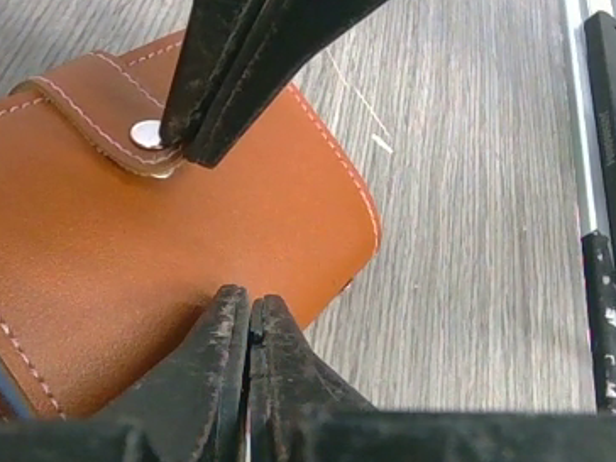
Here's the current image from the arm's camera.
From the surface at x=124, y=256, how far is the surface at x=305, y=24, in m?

Approx. 0.06 m.

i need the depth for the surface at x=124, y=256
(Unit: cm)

Approx. 14 cm.

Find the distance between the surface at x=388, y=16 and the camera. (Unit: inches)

Approx. 11 in.

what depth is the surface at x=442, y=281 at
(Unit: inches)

Approx. 9 in.

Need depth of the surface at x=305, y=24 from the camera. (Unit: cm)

Approx. 11 cm.

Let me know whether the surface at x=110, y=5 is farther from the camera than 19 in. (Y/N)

N.

